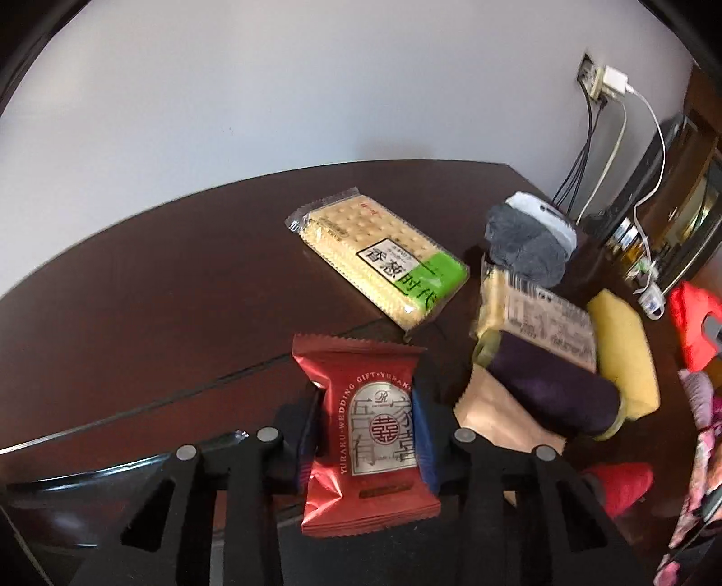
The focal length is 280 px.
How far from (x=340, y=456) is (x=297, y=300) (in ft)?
0.314

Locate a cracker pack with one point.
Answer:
(379, 257)

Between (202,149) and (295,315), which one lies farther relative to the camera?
(202,149)

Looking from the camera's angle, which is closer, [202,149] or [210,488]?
[210,488]

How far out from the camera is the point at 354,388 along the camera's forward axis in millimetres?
99

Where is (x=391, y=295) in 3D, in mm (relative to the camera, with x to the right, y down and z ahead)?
(17, -7, 149)

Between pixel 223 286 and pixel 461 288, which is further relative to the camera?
pixel 461 288

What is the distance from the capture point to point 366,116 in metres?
0.230

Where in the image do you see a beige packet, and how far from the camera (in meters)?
(497, 415), 0.112 meters

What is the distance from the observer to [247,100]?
165 millimetres

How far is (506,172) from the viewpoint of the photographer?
1.191 ft

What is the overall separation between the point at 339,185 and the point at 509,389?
21.5cm

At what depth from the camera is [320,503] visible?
0.080 m

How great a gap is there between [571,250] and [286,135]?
29.5cm

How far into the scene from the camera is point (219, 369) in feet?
0.416

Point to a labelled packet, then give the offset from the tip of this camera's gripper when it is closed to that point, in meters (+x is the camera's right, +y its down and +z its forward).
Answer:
(542,316), offset (0.122, -0.030, 0.029)

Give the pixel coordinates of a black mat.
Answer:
(361, 564)

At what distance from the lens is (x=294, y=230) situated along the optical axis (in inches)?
7.19

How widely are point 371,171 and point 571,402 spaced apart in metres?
0.266

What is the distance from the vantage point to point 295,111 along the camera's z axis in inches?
7.68

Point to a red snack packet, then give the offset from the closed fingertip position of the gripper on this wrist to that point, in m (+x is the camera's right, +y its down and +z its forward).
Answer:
[357,365], offset (-0.001, -0.014, -0.027)

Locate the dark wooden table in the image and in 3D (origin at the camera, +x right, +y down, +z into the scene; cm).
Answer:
(158, 307), at (-12.4, -0.1, 13.9)

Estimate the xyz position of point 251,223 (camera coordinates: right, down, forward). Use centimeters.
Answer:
(-8.2, -6.5, 19.2)
